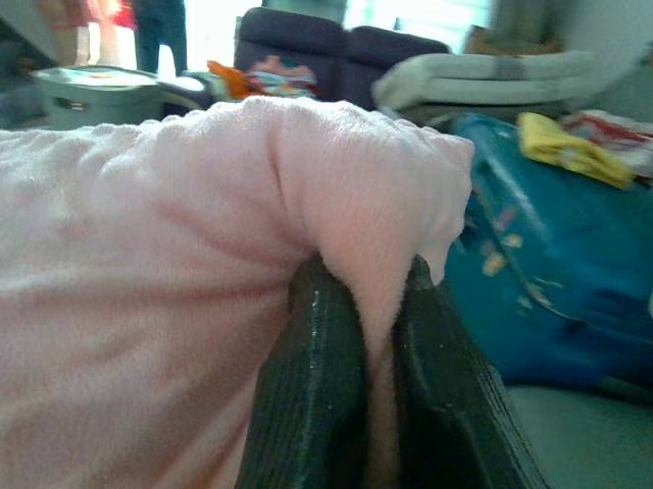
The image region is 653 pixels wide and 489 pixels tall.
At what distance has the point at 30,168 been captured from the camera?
13.3 centimetres

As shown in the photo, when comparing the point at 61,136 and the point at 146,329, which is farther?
the point at 61,136

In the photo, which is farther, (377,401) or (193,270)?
(193,270)

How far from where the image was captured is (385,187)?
7.5 centimetres

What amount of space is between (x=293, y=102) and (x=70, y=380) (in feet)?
0.252

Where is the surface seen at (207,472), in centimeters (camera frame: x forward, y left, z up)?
(7.7, 2.2, -4.2)

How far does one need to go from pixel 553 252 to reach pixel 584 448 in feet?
0.758

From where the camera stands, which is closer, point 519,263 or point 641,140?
point 519,263

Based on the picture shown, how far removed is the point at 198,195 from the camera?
0.099m

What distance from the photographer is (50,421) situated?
7.5cm

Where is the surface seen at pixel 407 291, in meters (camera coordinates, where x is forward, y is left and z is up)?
(0.069, -0.014, -0.008)

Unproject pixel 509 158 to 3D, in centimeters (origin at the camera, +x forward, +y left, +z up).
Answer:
(76.5, -34.1, 15.9)

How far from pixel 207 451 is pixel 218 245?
0.043 metres

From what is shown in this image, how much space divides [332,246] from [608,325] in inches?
22.84

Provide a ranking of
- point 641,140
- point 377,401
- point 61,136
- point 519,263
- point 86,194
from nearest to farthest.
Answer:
point 377,401 → point 86,194 → point 61,136 → point 519,263 → point 641,140

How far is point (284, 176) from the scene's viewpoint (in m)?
0.091

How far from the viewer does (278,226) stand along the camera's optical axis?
9.4 centimetres

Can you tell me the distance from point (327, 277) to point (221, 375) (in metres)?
0.034

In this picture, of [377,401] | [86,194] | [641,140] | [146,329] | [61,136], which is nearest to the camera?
[377,401]

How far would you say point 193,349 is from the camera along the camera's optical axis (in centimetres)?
8.8

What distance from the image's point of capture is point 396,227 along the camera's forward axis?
71 millimetres

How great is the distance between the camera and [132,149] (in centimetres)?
12.0

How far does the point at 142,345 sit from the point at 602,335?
60.2 cm
